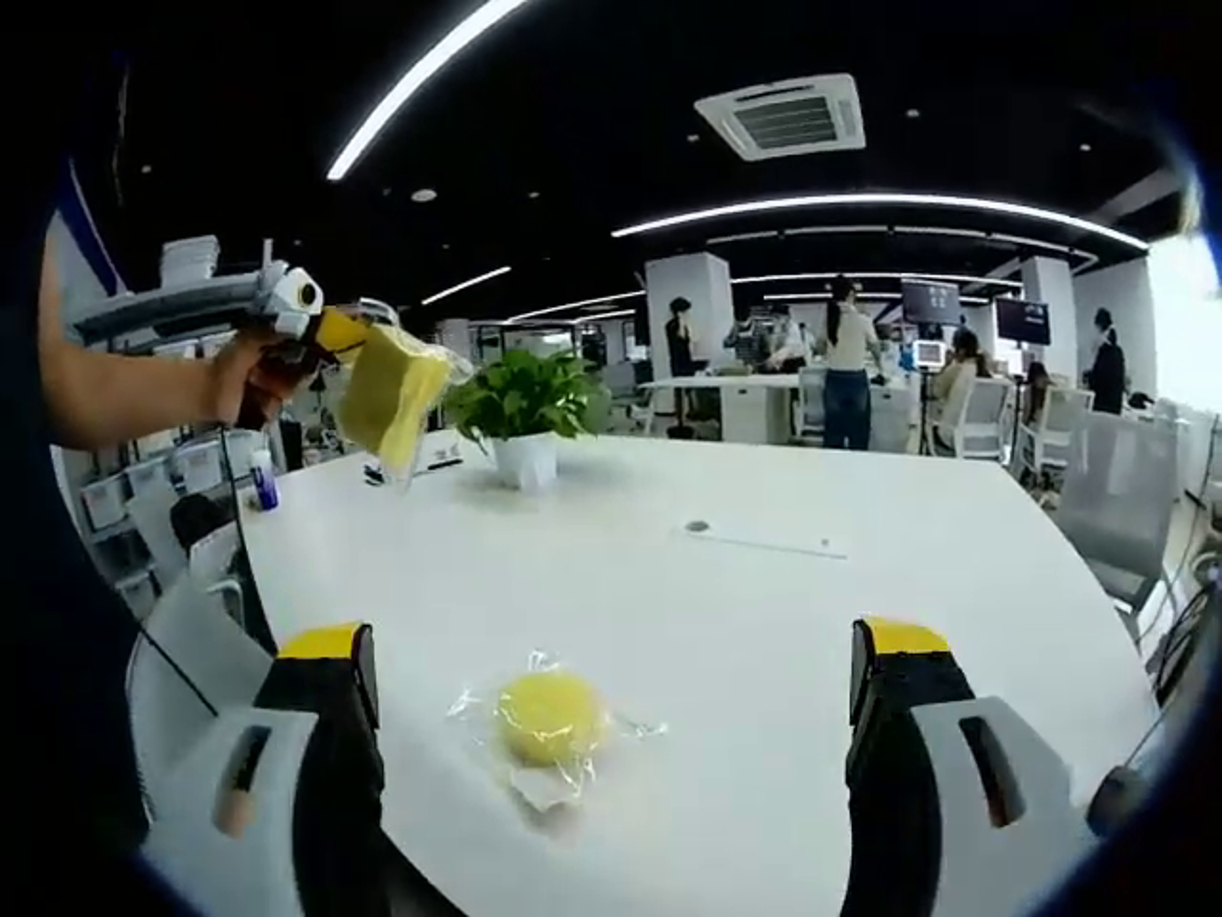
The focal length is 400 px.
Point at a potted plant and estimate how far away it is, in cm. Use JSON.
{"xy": [527, 400], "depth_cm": 84.0}
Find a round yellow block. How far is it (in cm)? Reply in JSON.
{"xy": [548, 711], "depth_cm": 24.9}
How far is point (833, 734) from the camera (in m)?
0.219
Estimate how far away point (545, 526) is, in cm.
70.0
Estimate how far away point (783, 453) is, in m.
1.001
